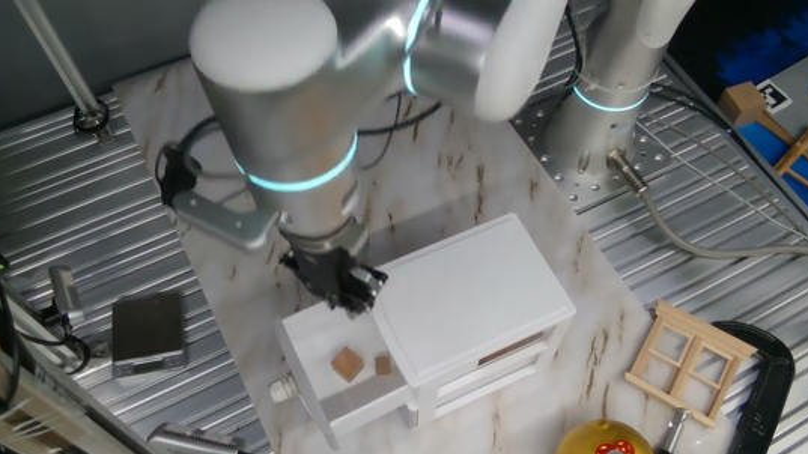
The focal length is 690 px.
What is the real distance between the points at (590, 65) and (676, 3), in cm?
16.2
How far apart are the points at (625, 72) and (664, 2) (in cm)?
14.2
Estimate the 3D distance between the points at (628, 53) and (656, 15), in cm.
8.5
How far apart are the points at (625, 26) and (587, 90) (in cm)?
14.0
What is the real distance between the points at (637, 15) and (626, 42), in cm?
5.5
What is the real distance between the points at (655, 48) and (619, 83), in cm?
7.3
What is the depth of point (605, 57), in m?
1.00
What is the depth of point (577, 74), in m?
1.08
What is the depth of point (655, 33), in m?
0.94
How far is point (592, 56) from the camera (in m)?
1.02
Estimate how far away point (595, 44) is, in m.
1.00
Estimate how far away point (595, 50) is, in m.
1.01
